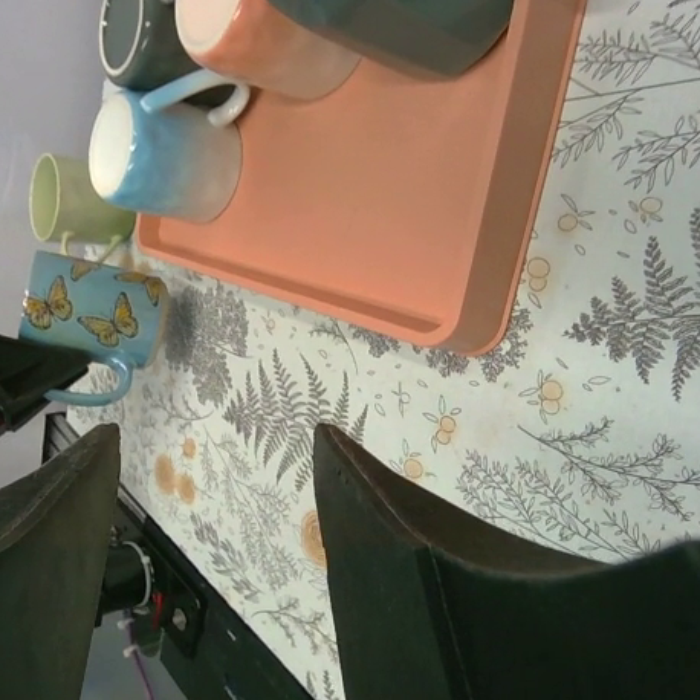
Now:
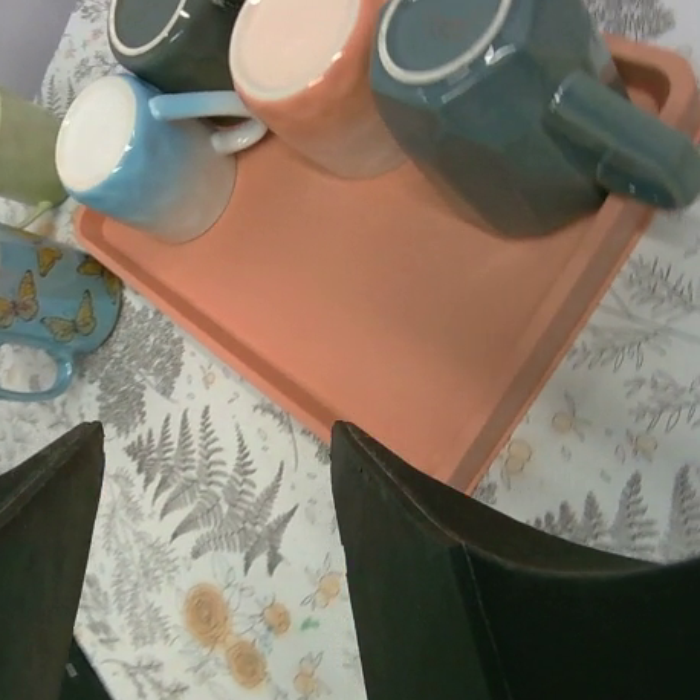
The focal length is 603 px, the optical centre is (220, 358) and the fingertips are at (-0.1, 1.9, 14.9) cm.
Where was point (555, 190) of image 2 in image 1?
[472, 10]
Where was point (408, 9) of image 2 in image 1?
out of view
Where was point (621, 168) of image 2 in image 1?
out of view
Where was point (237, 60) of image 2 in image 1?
[182, 31]
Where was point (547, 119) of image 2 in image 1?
out of view
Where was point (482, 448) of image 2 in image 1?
[493, 285]
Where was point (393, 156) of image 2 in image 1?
[344, 58]
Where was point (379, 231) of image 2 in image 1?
[358, 129]
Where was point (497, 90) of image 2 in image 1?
out of view
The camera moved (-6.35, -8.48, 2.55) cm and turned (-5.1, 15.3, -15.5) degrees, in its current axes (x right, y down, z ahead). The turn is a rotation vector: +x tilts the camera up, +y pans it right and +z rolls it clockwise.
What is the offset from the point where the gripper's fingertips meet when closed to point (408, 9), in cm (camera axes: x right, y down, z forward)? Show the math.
Same point in image 1: out of view, so can't triangulate
Estimated depth ≈ 21.4 cm
Right of the camera ≈ 6.8 cm
Down from the camera ≈ -12.5 cm
Offset = (right, down, depth) − fingertips = (6.8, -12.5, 21.4) − (-0.1, 1.9, 14.9) = (6.9, -14.4, 6.5) cm
Between the fingers? no
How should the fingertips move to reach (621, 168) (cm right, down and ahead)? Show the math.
Same point in image 1: out of view, so can't triangulate
Estimated depth ≈ 22.0 cm
Right of the camera ≈ 14.8 cm
Down from the camera ≈ -7.0 cm
Offset = (right, down, depth) − fingertips = (14.8, -7.0, 22.0) − (-0.1, 1.9, 14.9) = (14.9, -8.9, 7.1) cm
Between the fingers? no
